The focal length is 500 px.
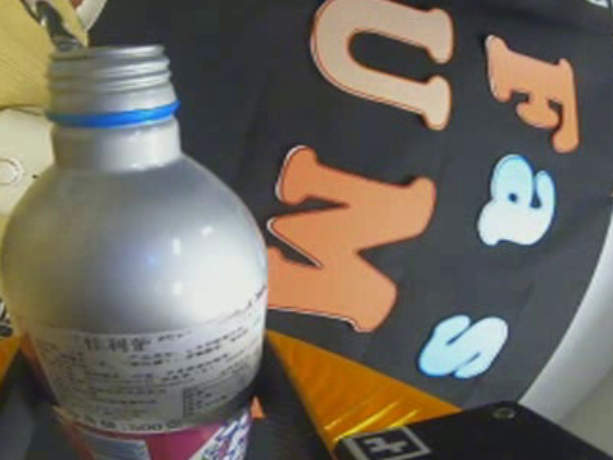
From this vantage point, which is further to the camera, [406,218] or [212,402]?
[406,218]

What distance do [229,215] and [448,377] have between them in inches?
40.39

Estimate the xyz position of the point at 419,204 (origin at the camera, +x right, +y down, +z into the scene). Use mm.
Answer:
(215, -48, 933)

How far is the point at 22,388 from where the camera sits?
11.0 centimetres

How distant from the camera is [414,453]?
87 millimetres

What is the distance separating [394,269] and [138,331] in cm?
86.4

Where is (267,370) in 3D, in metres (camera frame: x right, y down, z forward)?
(-0.009, 0.046, 0.138)

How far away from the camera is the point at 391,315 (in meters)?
0.943

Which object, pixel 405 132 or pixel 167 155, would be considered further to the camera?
pixel 405 132

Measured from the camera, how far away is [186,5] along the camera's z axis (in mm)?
776

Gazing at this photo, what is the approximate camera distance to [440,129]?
92.8 centimetres

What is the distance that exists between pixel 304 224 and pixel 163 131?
2.559ft

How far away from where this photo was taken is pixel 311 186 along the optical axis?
2.870 ft

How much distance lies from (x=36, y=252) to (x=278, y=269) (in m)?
0.786

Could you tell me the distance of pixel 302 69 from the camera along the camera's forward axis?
2.769 feet

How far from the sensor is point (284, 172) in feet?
2.819

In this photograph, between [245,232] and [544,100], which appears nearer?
[245,232]

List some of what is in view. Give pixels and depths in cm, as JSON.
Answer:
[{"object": "silver bottle", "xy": [135, 269], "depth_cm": 9.3}]
